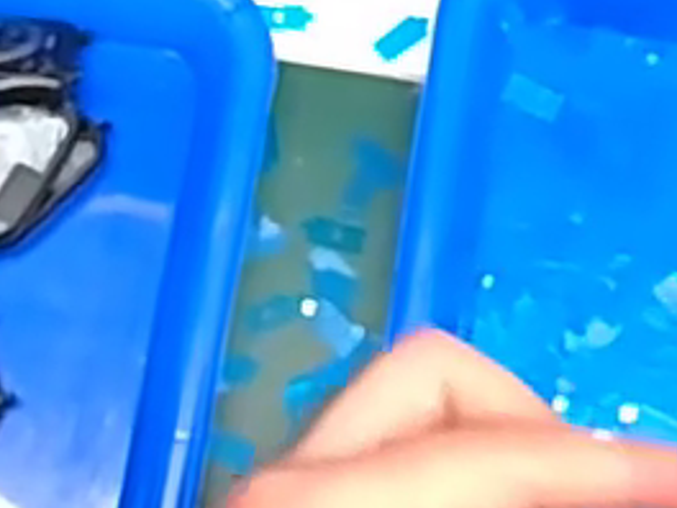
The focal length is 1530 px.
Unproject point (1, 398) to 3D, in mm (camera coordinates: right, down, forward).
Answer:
(-86, 37, 390)

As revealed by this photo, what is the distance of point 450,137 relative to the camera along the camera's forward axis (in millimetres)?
391

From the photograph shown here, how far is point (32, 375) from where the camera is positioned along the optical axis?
1.294 ft

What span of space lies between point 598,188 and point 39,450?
160 mm

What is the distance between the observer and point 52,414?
0.392 metres

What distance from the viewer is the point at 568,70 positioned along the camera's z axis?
41.4cm

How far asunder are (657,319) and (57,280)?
0.155m

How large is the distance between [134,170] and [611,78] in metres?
0.130

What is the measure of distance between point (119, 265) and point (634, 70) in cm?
14.8

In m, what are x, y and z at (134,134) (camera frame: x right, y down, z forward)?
(-0.055, -0.032, 0.411)

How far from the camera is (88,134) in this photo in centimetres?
39.5

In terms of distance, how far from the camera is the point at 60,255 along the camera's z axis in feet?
1.326

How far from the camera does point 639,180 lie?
40.9cm

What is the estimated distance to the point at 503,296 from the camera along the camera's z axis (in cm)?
40.1

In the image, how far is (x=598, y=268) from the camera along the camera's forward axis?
40.3cm

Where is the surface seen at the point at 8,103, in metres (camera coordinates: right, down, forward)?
(-0.085, -0.038, 0.387)
